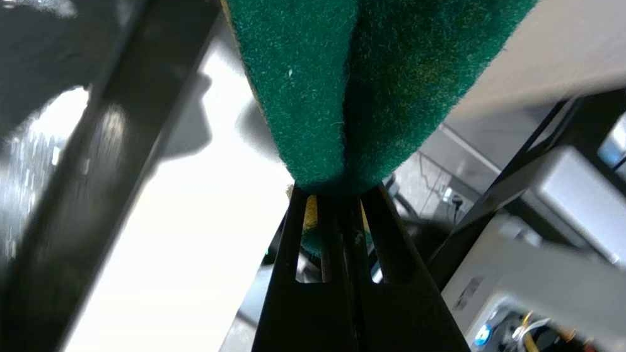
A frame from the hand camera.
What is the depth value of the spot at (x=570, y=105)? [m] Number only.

0.384

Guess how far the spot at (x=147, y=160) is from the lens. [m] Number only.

0.250

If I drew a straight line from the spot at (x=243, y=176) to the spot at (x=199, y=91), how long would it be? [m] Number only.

0.063

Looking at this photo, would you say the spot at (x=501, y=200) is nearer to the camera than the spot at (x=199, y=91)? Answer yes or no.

No

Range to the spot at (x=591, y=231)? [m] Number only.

0.378

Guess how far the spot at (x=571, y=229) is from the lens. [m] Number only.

0.374

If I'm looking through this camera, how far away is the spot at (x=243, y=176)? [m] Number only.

0.277

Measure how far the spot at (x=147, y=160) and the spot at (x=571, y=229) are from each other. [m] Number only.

0.363

